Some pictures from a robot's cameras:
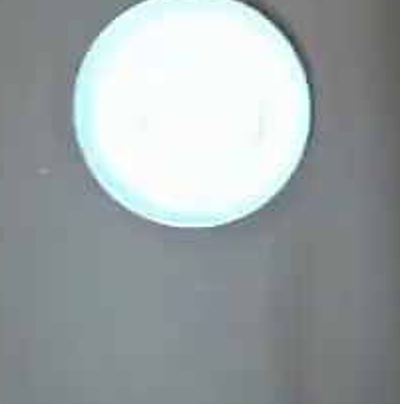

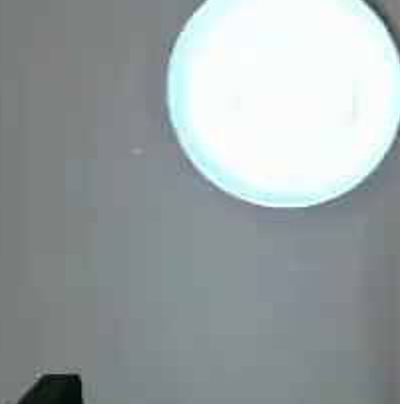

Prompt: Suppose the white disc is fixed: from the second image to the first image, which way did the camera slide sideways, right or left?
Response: right

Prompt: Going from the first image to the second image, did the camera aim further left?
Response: yes

